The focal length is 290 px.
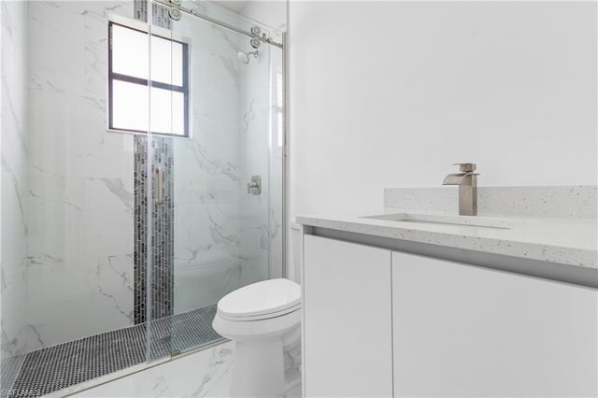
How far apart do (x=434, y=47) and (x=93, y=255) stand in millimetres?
2257

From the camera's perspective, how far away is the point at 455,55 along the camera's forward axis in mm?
1110

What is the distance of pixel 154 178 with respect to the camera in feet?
5.26

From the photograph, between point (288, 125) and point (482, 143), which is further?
point (288, 125)

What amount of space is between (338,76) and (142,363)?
6.12 ft

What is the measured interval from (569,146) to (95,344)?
249 cm

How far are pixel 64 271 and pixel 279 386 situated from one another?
1546 millimetres

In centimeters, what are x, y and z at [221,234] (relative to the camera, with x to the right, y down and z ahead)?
(-49, 23, 186)

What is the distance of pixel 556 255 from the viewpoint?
1.44 feet

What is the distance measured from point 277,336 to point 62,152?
175 cm

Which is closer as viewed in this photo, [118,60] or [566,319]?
[566,319]

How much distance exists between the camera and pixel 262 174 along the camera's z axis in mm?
1982

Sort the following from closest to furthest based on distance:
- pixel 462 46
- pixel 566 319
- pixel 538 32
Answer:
pixel 566 319
pixel 538 32
pixel 462 46

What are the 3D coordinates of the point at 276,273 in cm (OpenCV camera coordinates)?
(-16, 52, 204)

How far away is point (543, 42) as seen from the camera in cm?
91

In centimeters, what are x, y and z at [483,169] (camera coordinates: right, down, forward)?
(65, -10, 104)

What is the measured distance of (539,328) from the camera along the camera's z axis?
45 centimetres

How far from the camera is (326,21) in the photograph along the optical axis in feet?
5.56

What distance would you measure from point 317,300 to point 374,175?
744 millimetres

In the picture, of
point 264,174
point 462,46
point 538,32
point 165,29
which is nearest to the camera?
point 538,32

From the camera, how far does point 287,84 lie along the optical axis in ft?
6.66

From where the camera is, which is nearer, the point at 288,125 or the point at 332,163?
the point at 332,163

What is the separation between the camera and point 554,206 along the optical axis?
0.86 m
